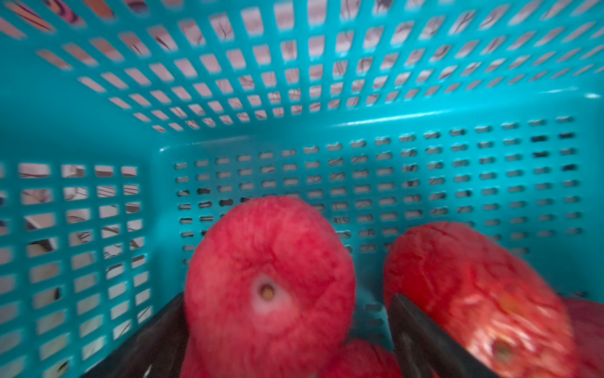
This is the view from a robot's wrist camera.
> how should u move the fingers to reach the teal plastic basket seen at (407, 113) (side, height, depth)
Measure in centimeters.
right 7.1 cm, up 6.6 cm and forward 7.2 cm
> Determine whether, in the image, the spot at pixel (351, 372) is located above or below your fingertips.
below
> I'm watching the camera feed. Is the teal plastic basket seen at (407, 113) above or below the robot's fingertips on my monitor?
above
